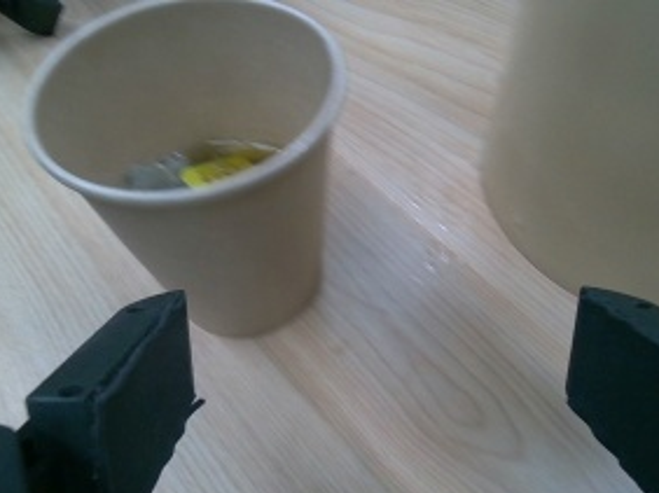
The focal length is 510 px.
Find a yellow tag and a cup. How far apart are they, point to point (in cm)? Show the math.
Yellow tag: pixel (213, 169), depth: about 16.6 cm
Cup: pixel (181, 75), depth: about 14.9 cm
Difference across the image: about 2.5 cm
Depth difference = 16.6 - 14.9 = 1.7 cm
Distance = sqrt(difference across the image^2 + depth difference^2) = sqrt(2.5^2 + 1.7^2) = 3.0 cm
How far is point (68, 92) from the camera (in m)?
0.128
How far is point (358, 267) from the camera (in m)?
0.185
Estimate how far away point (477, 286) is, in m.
0.179
